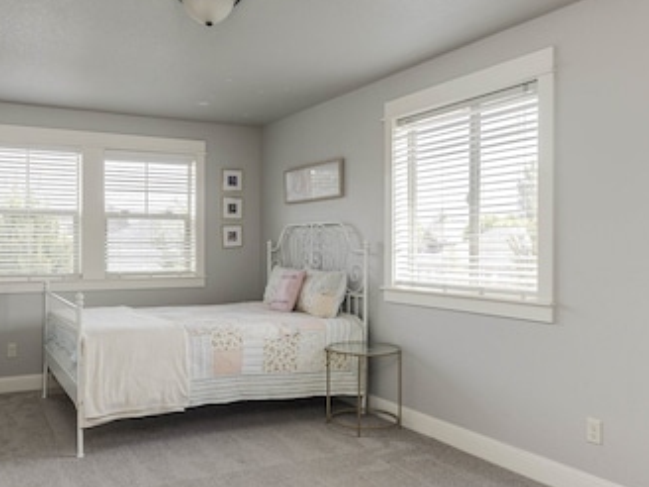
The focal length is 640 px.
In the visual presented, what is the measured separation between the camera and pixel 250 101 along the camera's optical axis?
200 inches

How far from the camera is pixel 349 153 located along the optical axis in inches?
191

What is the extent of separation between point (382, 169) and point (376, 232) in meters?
0.44

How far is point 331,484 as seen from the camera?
3216 mm

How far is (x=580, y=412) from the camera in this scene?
10.5ft

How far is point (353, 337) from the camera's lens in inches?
177

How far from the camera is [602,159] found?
311 centimetres

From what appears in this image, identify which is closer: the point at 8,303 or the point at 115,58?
the point at 115,58

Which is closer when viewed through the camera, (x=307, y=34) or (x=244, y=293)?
(x=307, y=34)

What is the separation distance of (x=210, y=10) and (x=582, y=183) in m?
1.92

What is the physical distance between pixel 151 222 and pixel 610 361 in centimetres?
387

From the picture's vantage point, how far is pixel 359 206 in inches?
187

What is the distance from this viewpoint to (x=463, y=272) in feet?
12.7

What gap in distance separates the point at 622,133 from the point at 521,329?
109 centimetres

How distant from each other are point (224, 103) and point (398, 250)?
1912 mm

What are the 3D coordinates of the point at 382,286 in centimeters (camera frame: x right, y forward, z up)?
(39, 449, -30)

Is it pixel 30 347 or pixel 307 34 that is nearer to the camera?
pixel 307 34

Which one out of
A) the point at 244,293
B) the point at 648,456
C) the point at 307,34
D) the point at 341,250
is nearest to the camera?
the point at 648,456

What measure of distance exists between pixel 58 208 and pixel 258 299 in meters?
2.00

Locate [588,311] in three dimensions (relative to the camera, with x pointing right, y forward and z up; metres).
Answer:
(1.24, 3.17, -0.32)

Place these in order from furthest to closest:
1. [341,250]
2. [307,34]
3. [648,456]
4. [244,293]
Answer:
1. [244,293]
2. [341,250]
3. [307,34]
4. [648,456]

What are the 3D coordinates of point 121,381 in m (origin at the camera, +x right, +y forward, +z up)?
(-1.19, 3.62, -0.80)

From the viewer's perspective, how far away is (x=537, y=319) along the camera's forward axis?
3.38 m
